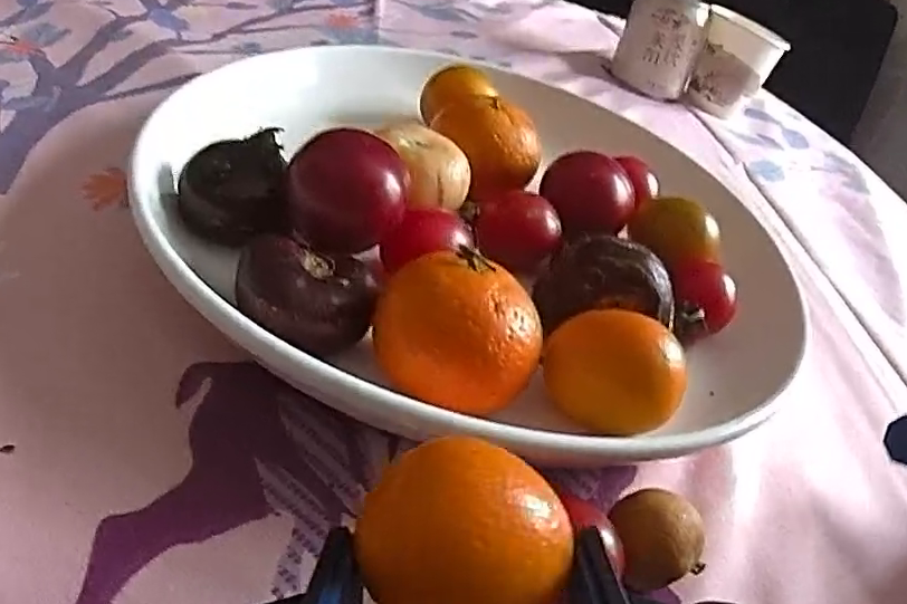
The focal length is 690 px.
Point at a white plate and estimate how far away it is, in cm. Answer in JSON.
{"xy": [306, 89], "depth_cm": 28.9}
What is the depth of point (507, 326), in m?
0.17
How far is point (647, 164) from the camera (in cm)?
32.3
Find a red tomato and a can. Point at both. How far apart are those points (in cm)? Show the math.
Red tomato: pixel (425, 230), depth ~ 21.1 cm
Can: pixel (667, 24), depth ~ 46.7 cm
Gap across the image ~ 28.8 cm
Depth gap = 46.7 - 21.1 = 25.6 cm
Total distance = sqrt(gap across the image**2 + depth gap**2) = sqrt(28.8**2 + 25.6**2) = 38.5 cm
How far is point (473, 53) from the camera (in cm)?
46.2
